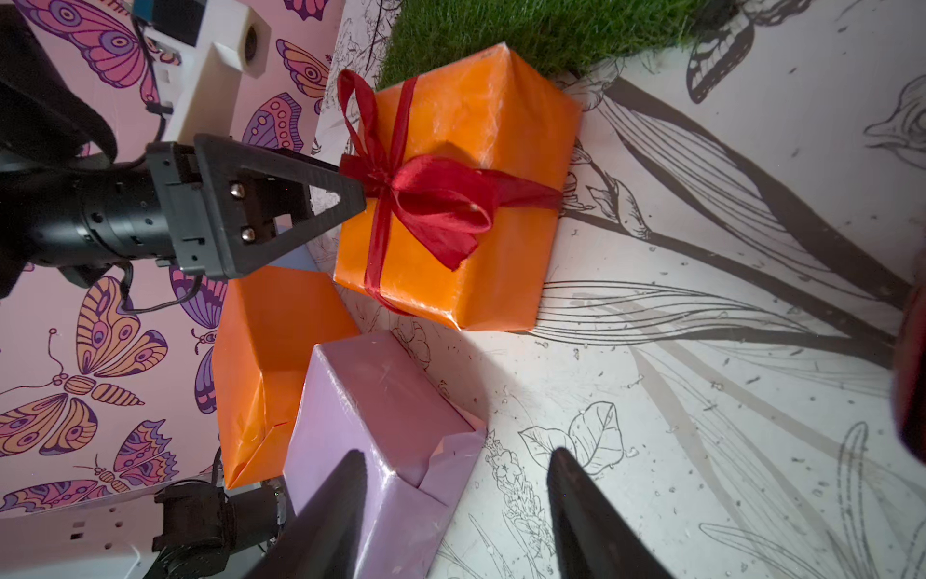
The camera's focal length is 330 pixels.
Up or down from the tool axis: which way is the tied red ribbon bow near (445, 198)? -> up
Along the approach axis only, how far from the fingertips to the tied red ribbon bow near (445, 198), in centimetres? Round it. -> about 9 cm
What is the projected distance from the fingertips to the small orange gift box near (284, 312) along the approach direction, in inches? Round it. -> about 9 in
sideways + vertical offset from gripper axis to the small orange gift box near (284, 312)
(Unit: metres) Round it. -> 0.18 m to the left and 0.09 m down
